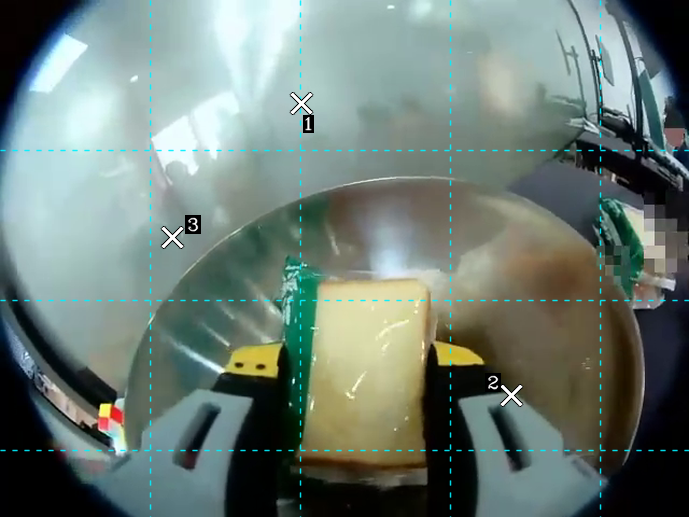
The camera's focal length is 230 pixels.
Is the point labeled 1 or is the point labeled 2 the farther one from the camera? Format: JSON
{"result": "point labeled 1"}
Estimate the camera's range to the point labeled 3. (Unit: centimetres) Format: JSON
{"result_cm": 18.1}
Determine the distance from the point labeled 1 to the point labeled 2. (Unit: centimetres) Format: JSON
{"result_cm": 24.0}
